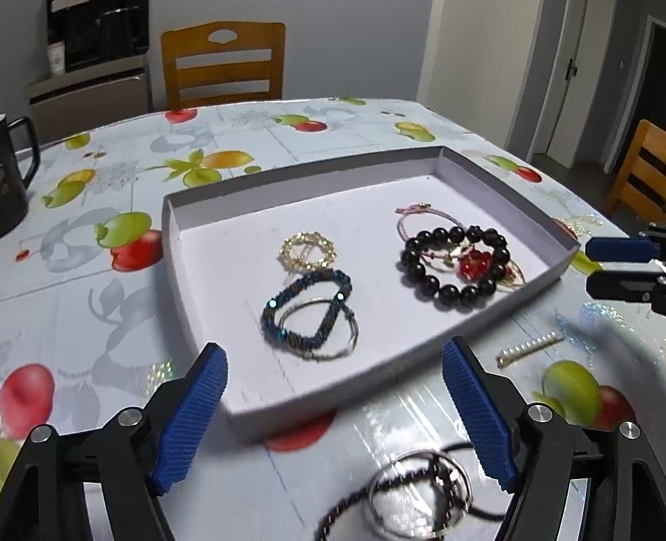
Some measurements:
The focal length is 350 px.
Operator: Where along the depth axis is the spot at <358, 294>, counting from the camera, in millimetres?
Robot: About 229 mm
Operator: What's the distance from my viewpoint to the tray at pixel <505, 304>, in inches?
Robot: About 7.8 in
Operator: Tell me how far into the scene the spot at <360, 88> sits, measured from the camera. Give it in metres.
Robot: About 1.445 m
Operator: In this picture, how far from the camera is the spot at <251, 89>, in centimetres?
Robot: About 106.5 cm
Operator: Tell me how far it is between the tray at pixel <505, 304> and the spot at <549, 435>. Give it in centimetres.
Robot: About 14.6 cm
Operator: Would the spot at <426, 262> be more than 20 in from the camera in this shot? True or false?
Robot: False
